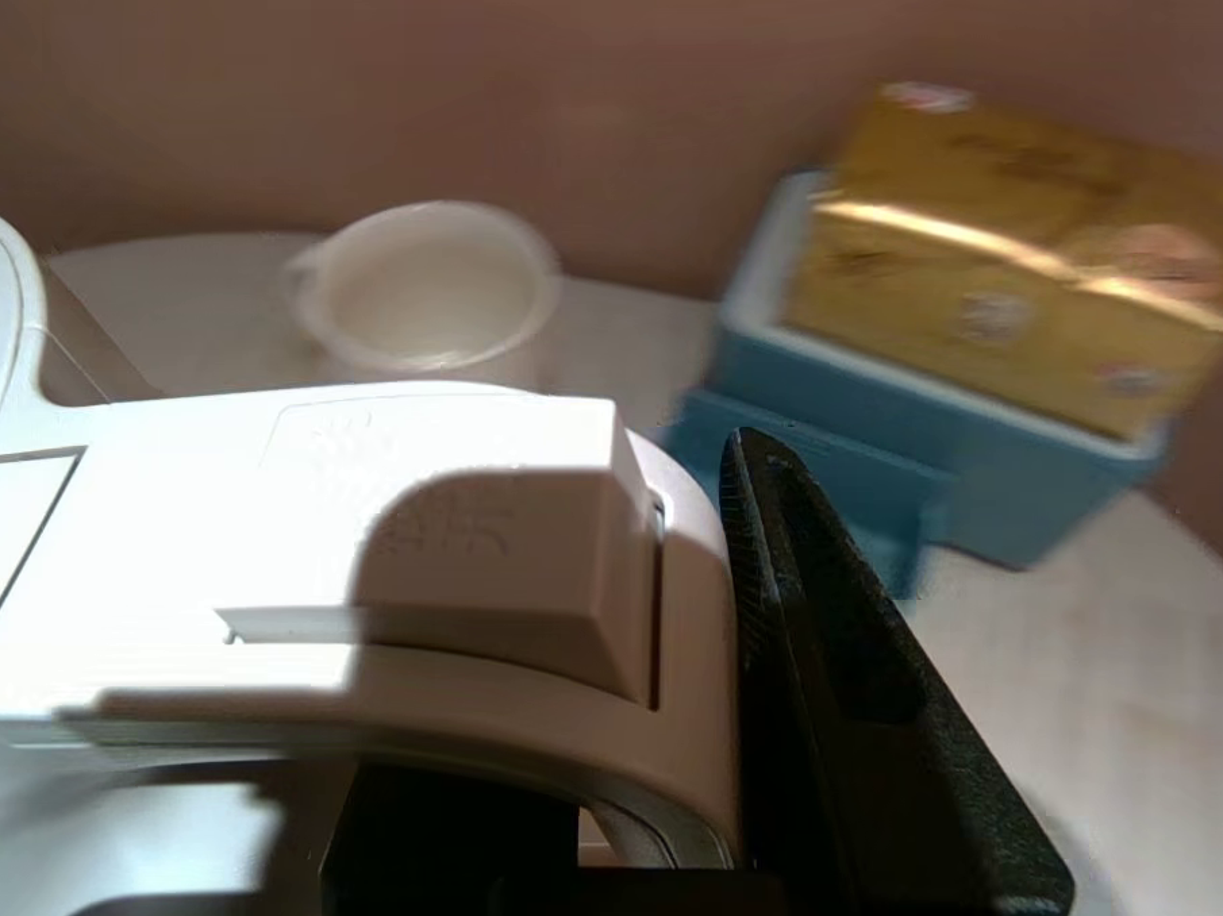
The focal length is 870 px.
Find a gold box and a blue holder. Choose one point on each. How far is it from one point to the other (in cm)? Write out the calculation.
Gold box: at (1010, 250), depth: about 27.8 cm
Blue holder: at (920, 453), depth: about 34.3 cm
Gap in the image plane: about 6.3 cm
Depth gap = 34.3 - 27.8 = 6.5 cm
Straight-line distance = sqrt(gap in the image plane^2 + depth gap^2) = sqrt(6.3^2 + 6.5^2) = 9.1 cm
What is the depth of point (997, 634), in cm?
36.7
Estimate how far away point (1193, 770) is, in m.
0.34
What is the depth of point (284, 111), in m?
0.42
